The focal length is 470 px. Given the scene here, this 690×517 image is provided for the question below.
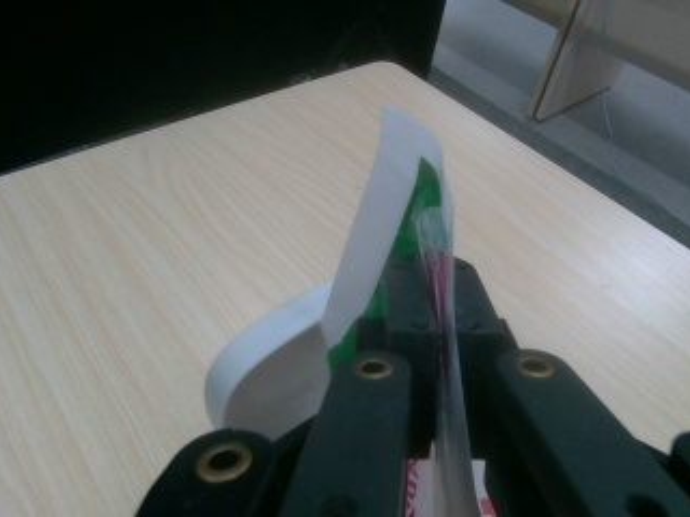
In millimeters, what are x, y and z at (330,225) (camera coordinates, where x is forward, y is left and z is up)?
(408, 11, 29)

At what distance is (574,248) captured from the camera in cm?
40.7

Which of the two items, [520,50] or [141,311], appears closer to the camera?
[141,311]

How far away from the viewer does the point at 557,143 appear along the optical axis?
164.3 cm

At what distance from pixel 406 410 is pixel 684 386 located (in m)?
0.36

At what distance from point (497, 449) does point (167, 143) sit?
0.46m

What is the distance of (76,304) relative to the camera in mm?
343

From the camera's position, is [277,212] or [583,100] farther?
[583,100]

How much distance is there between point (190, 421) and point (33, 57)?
71.9cm

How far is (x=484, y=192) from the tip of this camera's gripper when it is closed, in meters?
0.36

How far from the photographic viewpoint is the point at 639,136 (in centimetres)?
170.8

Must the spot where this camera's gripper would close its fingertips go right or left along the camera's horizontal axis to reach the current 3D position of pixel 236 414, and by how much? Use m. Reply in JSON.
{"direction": "left", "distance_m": 0.049}

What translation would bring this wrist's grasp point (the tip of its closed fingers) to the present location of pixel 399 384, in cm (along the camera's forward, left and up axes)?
(-4.6, 1.0, -1.1)

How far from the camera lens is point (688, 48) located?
1.25 m

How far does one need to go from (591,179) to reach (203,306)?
152.5cm

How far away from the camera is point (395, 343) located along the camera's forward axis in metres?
0.08

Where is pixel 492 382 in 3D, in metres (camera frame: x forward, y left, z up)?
(0.069, -0.022, -0.019)

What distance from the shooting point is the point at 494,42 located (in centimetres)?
212.8

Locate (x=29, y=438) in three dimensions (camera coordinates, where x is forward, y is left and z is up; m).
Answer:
(0.283, 0.181, -0.104)

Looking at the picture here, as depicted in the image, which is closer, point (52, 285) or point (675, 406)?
point (675, 406)

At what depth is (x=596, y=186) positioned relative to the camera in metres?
1.50

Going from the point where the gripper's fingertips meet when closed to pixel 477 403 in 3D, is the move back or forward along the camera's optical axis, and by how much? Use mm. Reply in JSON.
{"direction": "back", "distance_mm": 35}

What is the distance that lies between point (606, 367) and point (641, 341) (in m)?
0.04

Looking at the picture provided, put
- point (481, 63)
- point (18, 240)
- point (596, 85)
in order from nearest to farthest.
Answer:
point (18, 240)
point (596, 85)
point (481, 63)

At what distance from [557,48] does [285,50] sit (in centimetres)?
98.0

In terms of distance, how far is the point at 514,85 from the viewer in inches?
74.00

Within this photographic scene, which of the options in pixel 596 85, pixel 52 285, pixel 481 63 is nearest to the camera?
pixel 52 285
